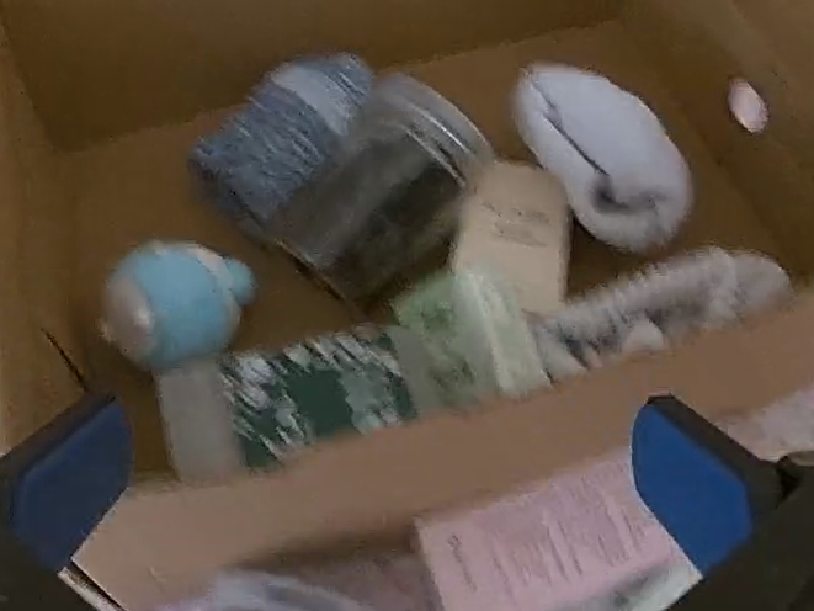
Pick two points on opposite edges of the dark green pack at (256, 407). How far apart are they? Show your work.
Actual span ≈ 8.0 cm
Opposite edges: (169, 434), (417, 359)
Span in the image = sqrt((417 - 169)^2 + (434 - 359)^2) = 259 px
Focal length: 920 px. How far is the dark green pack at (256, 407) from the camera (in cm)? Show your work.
Depth = focal length * actual span / span in the image = 920 * 8.0 / 259 = 28.4 cm
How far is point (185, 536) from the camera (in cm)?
21.7
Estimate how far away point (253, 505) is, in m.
0.210
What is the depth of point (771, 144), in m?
0.354
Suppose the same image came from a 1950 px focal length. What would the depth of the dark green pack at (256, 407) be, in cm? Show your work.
Depth = focal length * actual span / span in the image = 1950 * 8.0 / 259 = 60.2 cm
